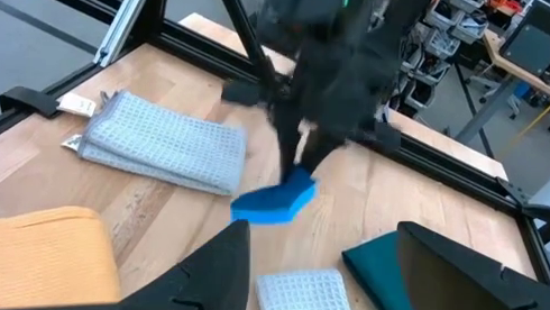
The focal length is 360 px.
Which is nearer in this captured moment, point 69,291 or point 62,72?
point 69,291

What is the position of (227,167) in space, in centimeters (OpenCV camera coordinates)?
(-5.7, 1.6, 44.4)

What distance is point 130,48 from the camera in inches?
23.12

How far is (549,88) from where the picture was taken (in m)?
1.827

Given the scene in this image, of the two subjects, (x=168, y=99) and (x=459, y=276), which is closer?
(x=459, y=276)

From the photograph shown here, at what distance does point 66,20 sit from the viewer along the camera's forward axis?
204.3cm

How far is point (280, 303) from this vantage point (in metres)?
0.331

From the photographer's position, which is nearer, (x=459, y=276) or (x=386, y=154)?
(x=459, y=276)

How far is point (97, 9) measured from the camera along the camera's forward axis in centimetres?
61.1

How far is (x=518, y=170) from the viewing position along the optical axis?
2.729 m

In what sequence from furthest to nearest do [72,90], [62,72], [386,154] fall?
[62,72] > [386,154] > [72,90]

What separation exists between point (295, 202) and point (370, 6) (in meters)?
0.176

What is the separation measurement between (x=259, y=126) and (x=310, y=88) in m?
0.263

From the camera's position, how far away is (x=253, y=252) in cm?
39.0

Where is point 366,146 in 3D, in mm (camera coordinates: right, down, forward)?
(160, -14, 628)

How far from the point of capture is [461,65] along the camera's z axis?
4133 mm

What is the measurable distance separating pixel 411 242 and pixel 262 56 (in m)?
0.528

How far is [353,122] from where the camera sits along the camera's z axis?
302mm

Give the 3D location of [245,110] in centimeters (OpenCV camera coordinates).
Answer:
(-4.6, -6.9, 57.8)

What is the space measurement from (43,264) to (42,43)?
191.8 cm

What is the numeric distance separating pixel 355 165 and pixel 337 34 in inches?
12.48

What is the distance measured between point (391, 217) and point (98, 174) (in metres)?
0.382

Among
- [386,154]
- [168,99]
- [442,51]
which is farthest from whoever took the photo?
[442,51]
